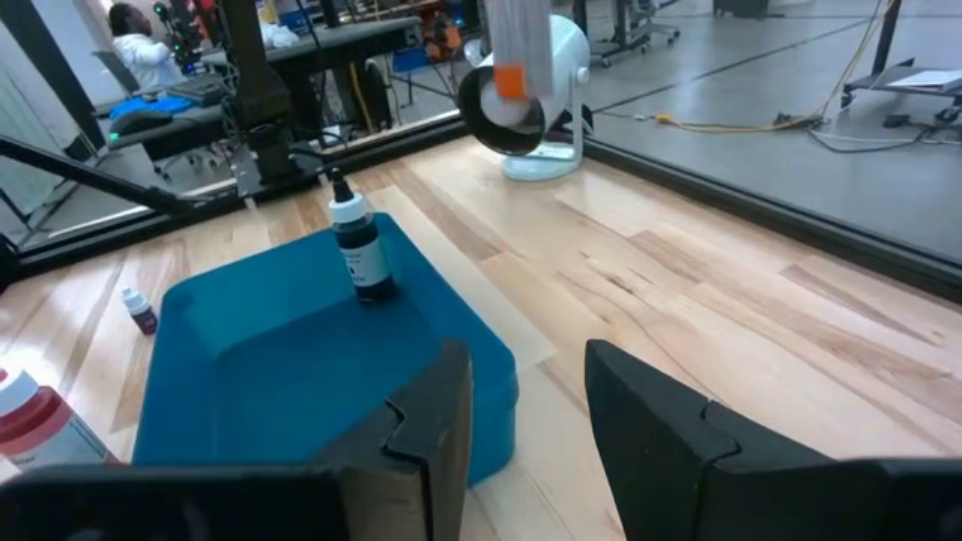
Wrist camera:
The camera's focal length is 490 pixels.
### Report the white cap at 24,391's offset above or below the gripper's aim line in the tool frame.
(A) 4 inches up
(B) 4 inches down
(B) 4 inches down

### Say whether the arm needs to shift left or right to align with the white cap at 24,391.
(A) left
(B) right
(A) left

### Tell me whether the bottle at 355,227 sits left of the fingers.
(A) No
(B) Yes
(B) Yes

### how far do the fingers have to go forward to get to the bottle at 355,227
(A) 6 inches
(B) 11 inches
(B) 11 inches

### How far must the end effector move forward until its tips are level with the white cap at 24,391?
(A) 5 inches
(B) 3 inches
(A) 5 inches

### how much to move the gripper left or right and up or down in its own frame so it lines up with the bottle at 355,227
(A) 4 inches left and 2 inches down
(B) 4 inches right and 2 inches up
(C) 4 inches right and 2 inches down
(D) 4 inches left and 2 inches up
(A) 4 inches left and 2 inches down

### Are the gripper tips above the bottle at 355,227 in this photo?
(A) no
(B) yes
(A) no

